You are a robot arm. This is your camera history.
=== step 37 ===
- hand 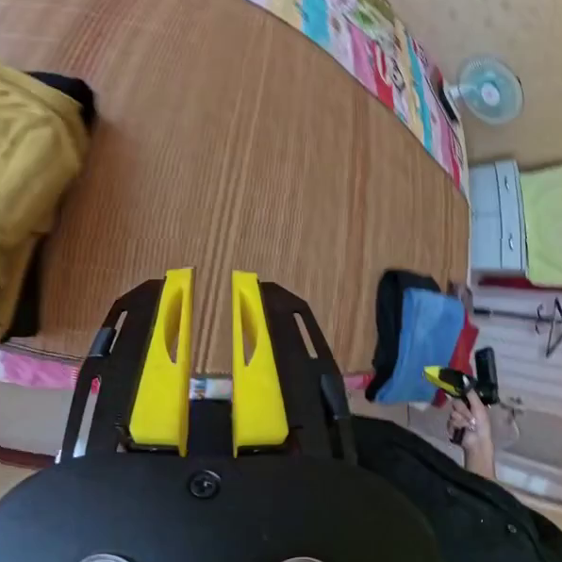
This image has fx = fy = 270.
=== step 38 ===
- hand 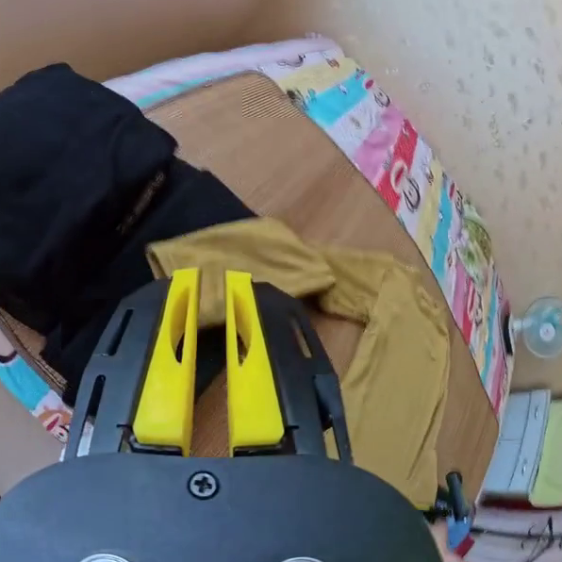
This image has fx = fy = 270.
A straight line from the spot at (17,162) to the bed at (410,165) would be 125.0cm long.
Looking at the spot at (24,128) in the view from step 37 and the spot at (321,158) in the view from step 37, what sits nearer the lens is the spot at (24,128) in the view from step 37.
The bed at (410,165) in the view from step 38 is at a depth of 102.8cm.
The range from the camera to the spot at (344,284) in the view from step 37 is 60.3cm.
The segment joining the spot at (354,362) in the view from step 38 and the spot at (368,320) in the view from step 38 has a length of 10.6cm.
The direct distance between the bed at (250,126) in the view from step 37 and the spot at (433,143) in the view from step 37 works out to 92.8cm.
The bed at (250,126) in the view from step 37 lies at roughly 43.9cm from the camera.
